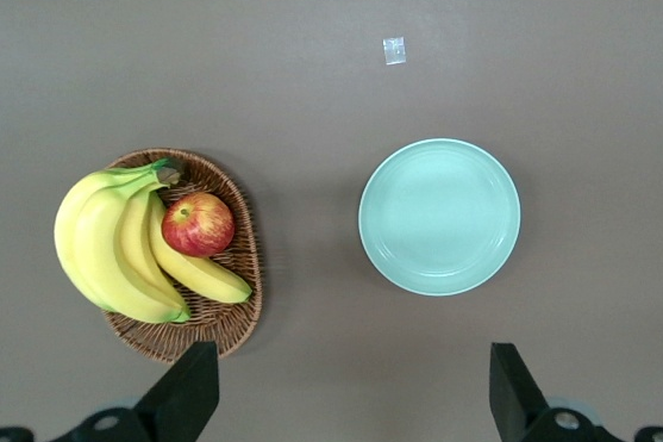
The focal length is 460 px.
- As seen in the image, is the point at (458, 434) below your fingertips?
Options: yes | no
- yes
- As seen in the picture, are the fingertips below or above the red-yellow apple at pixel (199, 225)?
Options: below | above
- below
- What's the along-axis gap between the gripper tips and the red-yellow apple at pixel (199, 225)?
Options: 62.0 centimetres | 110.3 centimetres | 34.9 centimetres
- 34.9 centimetres
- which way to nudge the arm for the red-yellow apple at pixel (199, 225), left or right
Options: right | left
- left
